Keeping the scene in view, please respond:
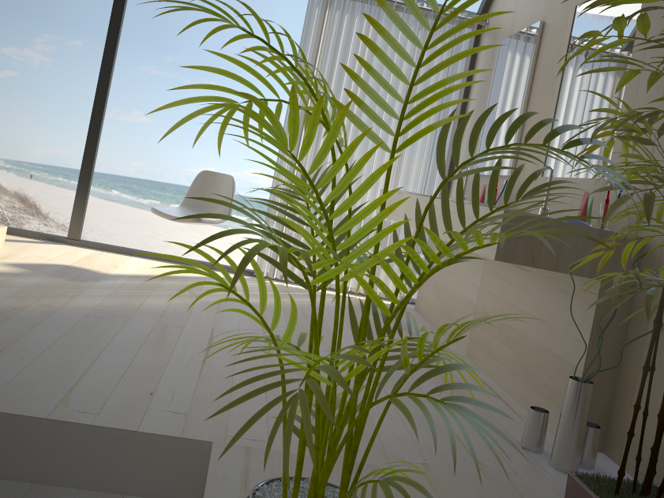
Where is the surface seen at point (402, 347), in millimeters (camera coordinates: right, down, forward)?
(108, 151, 1086)

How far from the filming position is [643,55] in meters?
2.63

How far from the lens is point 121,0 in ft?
15.1

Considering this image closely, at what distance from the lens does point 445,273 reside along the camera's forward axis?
4.29m

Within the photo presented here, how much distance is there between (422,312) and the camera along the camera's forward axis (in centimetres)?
466

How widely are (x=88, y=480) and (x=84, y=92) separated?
44.0 ft

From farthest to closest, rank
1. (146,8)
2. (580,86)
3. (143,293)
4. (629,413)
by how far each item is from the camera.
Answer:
(146,8), (143,293), (580,86), (629,413)

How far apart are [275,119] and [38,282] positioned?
2.88 m

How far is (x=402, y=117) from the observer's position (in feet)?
3.59

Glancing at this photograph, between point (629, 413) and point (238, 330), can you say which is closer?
point (629, 413)

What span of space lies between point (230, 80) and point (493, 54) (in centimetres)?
1093

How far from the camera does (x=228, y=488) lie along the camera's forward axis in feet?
5.58

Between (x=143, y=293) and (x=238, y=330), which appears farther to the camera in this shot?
(x=143, y=293)

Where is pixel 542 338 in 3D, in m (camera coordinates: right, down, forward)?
(0.85, 0.36, 2.83)

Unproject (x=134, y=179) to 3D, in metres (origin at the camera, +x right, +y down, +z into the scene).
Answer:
(-4.11, -1.45, 14.62)

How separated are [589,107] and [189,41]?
12722mm

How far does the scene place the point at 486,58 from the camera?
465 centimetres

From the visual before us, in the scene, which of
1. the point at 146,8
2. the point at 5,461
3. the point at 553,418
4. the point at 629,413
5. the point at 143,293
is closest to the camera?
the point at 5,461

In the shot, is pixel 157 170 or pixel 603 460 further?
pixel 157 170

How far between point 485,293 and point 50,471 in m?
2.26

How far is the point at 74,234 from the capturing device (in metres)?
4.76

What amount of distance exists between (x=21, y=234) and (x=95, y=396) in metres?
2.98

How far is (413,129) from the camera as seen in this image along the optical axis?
4833 mm
